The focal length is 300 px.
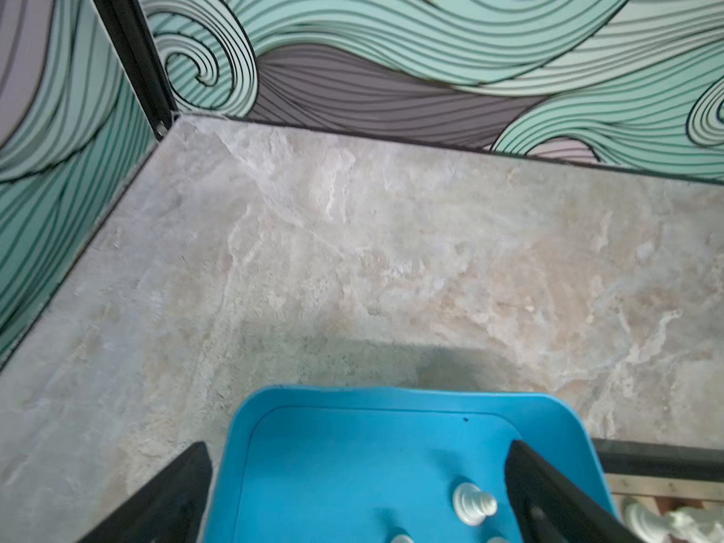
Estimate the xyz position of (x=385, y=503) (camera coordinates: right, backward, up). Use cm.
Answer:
(1.4, -17.7, -12.8)

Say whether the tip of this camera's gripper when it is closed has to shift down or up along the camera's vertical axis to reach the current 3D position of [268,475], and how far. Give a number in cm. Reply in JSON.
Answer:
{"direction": "down", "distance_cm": 6.0}

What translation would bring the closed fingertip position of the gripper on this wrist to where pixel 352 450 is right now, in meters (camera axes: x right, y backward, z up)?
(-0.004, -0.098, -0.053)

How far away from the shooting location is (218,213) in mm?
296

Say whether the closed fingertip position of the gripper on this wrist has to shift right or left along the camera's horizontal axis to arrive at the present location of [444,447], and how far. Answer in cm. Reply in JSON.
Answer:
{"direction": "right", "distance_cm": 5.6}

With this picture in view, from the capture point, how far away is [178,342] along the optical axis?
0.222 metres

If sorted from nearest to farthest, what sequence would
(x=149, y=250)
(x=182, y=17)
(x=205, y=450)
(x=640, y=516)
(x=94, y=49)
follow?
(x=205, y=450) < (x=640, y=516) < (x=149, y=250) < (x=94, y=49) < (x=182, y=17)

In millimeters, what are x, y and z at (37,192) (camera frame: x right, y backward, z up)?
(-290, -270, 66)

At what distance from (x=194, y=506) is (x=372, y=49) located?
41.2cm

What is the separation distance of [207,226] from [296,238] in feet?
0.275

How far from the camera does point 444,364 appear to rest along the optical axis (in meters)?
0.233

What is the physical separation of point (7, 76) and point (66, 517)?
305mm

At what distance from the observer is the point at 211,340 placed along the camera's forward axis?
0.225 m

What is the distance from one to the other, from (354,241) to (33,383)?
25.1 centimetres

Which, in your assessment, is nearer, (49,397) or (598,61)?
(49,397)

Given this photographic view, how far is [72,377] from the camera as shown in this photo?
20.1 cm

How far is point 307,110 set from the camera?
41.1 centimetres

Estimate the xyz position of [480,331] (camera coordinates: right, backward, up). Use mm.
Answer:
(98, -253, -46)

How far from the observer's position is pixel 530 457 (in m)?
0.082

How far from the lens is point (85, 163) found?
0.316 meters

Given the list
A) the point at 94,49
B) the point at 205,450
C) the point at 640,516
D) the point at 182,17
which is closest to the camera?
the point at 205,450

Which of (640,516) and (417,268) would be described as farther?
(417,268)

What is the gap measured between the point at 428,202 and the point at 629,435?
245mm

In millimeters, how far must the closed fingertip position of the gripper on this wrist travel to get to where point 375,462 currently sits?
113

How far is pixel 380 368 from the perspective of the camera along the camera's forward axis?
0.744 feet

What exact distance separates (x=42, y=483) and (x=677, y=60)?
0.662m
